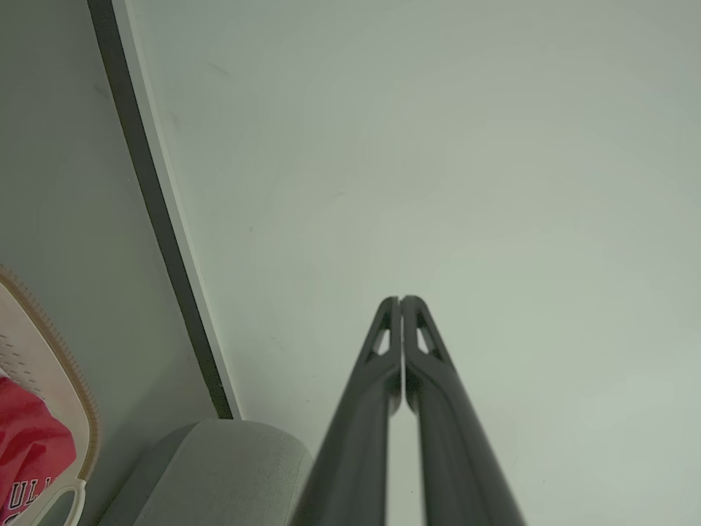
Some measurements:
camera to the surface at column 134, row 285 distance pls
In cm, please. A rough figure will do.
~71 cm
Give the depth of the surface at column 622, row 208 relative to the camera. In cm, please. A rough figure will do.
~60 cm
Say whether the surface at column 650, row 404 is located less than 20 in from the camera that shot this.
no
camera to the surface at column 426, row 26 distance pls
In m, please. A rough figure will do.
~0.54 m
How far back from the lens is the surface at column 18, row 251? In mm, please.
~502 mm
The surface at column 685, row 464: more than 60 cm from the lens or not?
yes
